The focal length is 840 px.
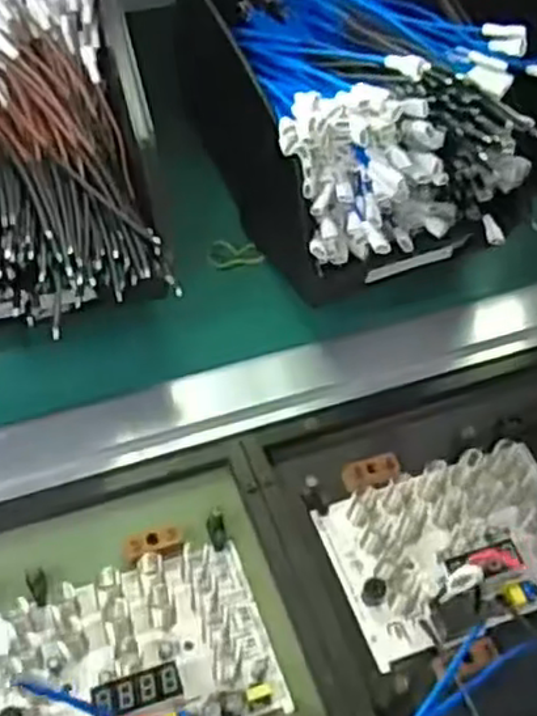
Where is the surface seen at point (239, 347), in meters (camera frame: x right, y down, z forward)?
(-0.018, -0.007, 0.523)

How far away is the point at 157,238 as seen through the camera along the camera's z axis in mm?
457

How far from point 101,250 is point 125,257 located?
13 millimetres

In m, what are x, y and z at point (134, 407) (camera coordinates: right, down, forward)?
(-0.081, 0.030, 0.503)

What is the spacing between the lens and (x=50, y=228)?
0.432m

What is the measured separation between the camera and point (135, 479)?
486 mm

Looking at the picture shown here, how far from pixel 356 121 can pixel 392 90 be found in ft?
0.080

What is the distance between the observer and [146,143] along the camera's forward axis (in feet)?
1.448

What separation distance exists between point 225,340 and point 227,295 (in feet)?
0.101

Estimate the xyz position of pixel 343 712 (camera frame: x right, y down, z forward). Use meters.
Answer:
(0.035, 0.166, 0.394)

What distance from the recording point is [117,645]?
1.337ft

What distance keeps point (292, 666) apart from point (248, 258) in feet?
0.838

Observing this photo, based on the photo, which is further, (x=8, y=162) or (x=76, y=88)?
(x=76, y=88)

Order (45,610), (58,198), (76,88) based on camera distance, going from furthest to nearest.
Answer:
1. (76,88)
2. (58,198)
3. (45,610)

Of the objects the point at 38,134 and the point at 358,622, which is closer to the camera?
the point at 358,622

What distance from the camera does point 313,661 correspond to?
0.411 meters

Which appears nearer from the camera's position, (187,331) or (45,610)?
(45,610)

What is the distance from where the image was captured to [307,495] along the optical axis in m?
0.465

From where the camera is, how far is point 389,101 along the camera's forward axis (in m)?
0.420

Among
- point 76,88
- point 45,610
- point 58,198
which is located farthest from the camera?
point 76,88

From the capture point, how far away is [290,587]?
432 mm

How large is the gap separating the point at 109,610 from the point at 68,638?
0.074ft

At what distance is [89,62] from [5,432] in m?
0.234
